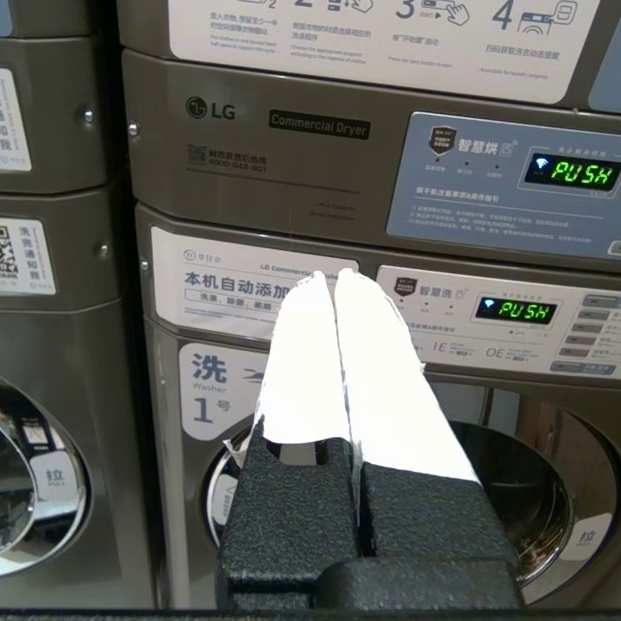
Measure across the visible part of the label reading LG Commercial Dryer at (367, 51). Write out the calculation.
Physical span ≈ 28.3 cm
Edge pixels: (173, 51), (580, 51)
Span in pixels = 580 - 173 = 407 px
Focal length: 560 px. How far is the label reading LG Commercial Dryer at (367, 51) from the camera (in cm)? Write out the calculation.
Distance from the camera = focal length × physical span / span in pixels = 560 × 28.3 / 407 = 38.9 cm
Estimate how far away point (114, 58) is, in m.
0.478
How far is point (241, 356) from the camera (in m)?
0.576
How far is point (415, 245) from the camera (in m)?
0.476
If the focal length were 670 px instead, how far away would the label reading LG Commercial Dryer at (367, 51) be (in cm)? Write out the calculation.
Distance from the camera = focal length × physical span / span in pixels = 670 × 28.3 / 407 = 46.6 cm
